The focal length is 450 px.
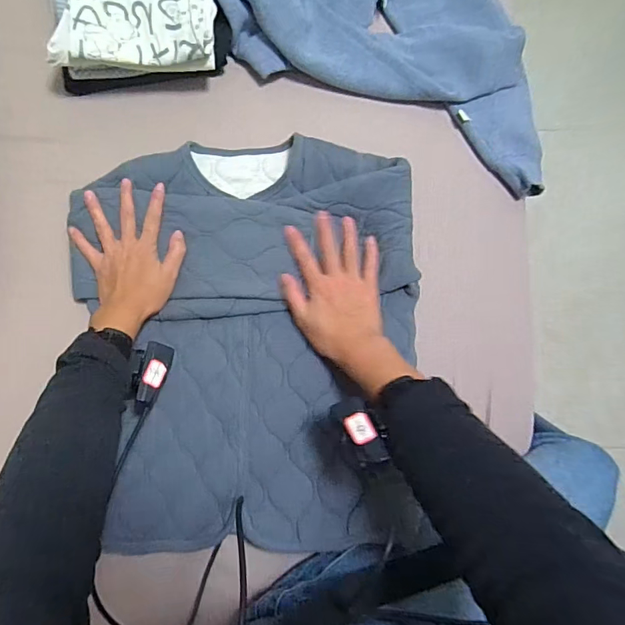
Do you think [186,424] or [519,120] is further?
[519,120]

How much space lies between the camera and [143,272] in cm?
49.7

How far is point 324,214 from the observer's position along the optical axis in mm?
552

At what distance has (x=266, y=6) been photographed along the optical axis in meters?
0.541

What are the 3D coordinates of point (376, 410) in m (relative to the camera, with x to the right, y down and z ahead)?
(0.055, 0.093, 0.444)

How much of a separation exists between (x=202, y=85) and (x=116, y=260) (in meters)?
0.268

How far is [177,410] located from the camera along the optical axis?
0.491 meters

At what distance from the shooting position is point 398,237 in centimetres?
54.8

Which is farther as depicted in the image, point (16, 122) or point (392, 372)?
point (16, 122)

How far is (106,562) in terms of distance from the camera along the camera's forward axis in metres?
0.466

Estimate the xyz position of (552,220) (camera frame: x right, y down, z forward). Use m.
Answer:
(0.594, -0.239, 1.275)

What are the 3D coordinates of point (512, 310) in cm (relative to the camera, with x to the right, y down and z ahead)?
(25.0, -0.3, 63.8)

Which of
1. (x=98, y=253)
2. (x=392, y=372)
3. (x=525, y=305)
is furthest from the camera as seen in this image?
(x=525, y=305)

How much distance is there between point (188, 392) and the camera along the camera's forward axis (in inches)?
19.60

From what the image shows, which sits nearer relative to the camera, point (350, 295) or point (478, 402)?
point (350, 295)

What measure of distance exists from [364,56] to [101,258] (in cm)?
41.4

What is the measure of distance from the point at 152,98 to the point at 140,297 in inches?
11.36

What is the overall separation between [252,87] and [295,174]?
0.485 ft

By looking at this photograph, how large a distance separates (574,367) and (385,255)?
90.0 cm

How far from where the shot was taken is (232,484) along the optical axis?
0.492 metres

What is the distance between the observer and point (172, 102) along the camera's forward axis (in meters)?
0.577

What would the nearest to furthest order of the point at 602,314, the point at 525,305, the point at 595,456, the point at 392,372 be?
the point at 392,372 < the point at 595,456 < the point at 525,305 < the point at 602,314

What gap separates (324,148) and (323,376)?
0.270m
